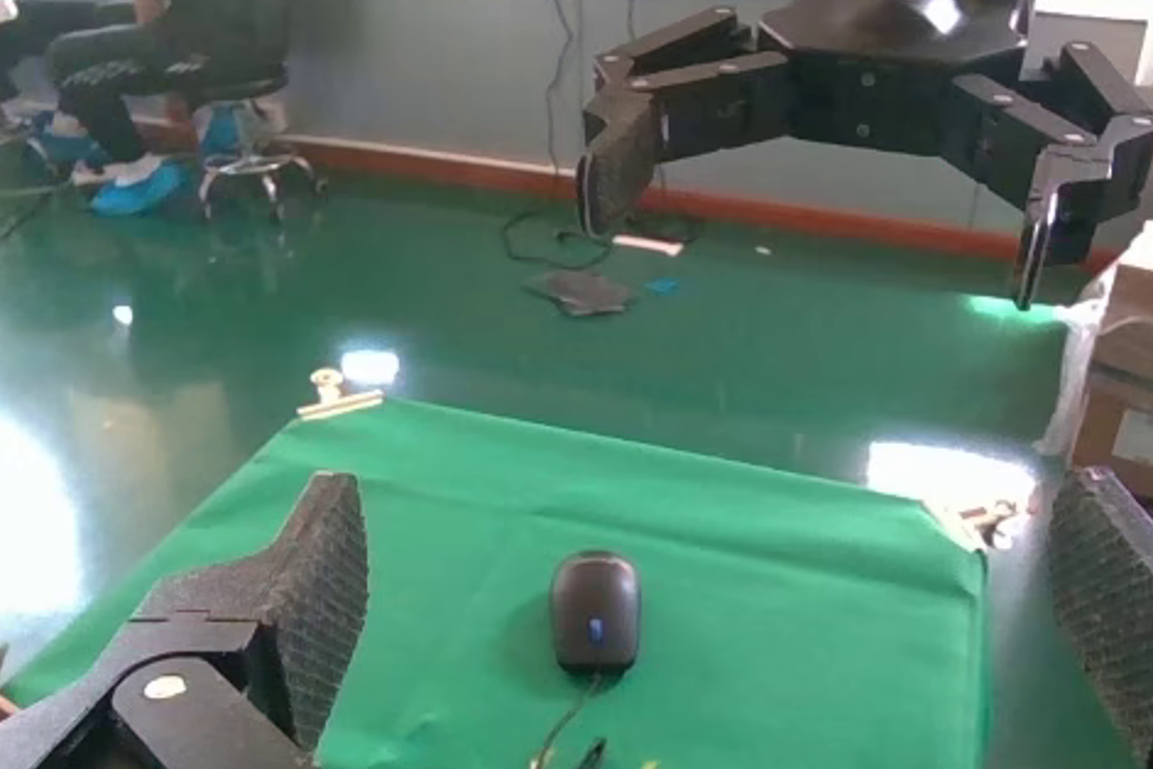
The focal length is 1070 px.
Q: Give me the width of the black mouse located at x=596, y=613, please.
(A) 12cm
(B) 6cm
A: (B) 6cm
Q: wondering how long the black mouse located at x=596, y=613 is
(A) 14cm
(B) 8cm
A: (B) 8cm
